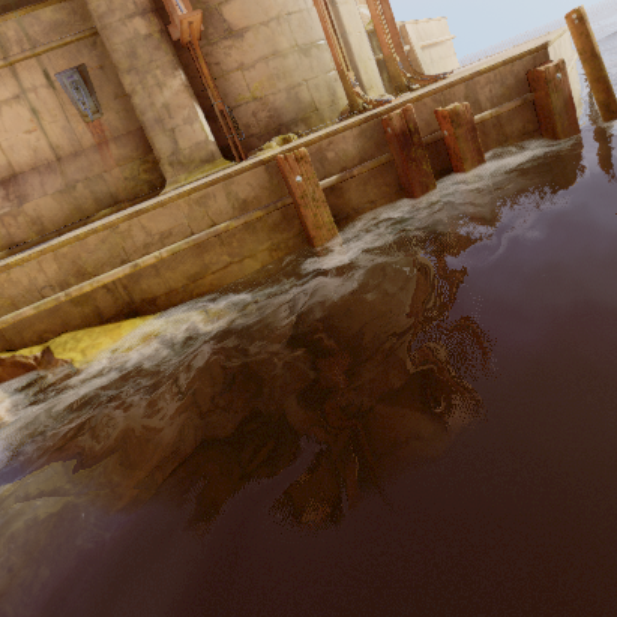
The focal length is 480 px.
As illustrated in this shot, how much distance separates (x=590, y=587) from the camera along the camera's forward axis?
2671 mm

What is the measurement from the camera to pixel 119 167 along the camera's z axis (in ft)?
28.3

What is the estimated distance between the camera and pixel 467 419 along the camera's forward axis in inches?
162

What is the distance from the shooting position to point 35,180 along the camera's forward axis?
8.60 metres

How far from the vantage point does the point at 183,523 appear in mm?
3967

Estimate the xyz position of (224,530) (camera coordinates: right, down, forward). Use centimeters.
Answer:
(-67, 176, 408)

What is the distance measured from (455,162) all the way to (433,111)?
2.87 ft

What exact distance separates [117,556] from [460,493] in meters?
2.54

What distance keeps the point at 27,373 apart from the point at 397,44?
10.3 metres

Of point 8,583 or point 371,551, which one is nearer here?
point 371,551

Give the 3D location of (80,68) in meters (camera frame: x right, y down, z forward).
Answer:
(-4.14, -4.37, 8.32)

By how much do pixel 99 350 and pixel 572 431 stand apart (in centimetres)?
555

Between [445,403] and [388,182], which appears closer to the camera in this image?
[445,403]

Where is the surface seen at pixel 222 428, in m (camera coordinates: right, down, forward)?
(-0.94, 1.30, 5.48)

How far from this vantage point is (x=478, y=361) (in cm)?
477

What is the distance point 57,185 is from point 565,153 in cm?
874

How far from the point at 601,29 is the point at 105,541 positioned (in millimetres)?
62492

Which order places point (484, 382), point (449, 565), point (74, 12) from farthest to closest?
point (74, 12) → point (484, 382) → point (449, 565)

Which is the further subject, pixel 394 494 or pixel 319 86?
pixel 319 86

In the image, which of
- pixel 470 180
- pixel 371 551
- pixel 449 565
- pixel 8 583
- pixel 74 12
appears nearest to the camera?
pixel 449 565

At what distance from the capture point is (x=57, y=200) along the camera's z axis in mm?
8563

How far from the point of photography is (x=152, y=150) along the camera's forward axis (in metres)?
8.70

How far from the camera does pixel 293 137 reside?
8.80 metres
